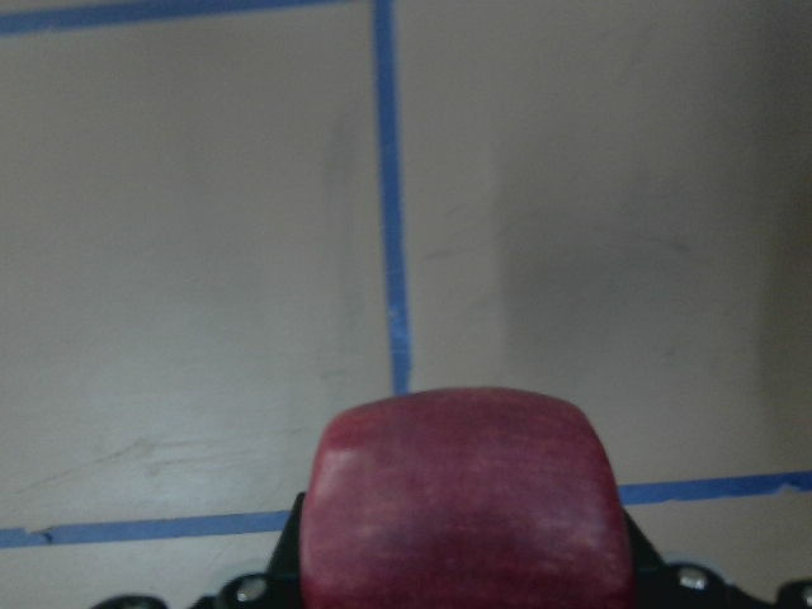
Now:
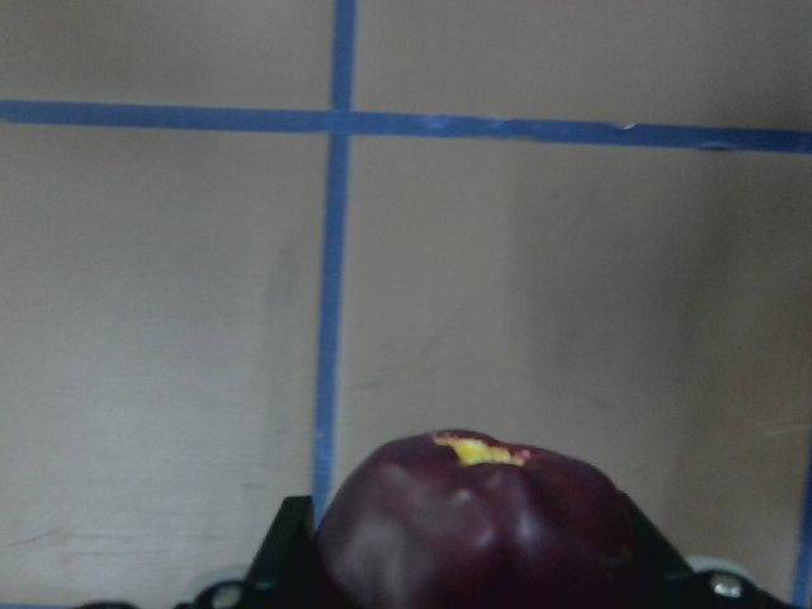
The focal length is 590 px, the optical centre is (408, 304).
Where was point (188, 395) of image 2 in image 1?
[257, 286]
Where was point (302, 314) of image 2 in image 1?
[362, 189]
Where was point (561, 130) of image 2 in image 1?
out of view
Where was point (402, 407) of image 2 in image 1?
[474, 275]
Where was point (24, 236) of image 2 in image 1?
[79, 145]
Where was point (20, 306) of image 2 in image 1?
[82, 216]
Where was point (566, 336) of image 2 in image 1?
[635, 180]
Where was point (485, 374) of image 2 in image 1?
[555, 230]
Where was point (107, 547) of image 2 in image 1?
[192, 453]
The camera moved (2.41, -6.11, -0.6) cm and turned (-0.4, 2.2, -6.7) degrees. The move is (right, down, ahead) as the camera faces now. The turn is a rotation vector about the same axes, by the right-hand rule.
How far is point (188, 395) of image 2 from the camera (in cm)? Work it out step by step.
In image 1: (257, 286)
Lens distortion: small
Corrected for the turn = (257, 286) rotated by (0.4, -2.2, 6.7) degrees = (236, 263)
Disparity in y = 263 − 395 = -132 px
Pixels from centre = 263 − 304 = -41 px
Depth = (focal length × move down − pixels from centre × move ahead) ÷ disparity = (590 × (-6.11) − (-41) × (-0.6)) ÷ (-132) = (-3604.9 − 24.6) ÷ (-132) = -3629.5 ÷ (-132) = 27.5 cm
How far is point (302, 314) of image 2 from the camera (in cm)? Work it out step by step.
In image 1: (362, 189)
Lens distortion: small
Corrected for the turn = (362, 189) rotated by (0.4, -2.2, 6.7) degrees = (353, 178)
Disparity in y = 178 − 314 = -136 px
Pixels from centre = 178 − 304 = -126 px
Depth = (focal length × move down − pixels from centre × move ahead) ÷ disparity = (590 × (-6.11) − (-126) × (-0.6)) ÷ (-136) = (-3604.9 − 75.6) ÷ (-136) = -3680.5 ÷ (-136) = 27.1 cm
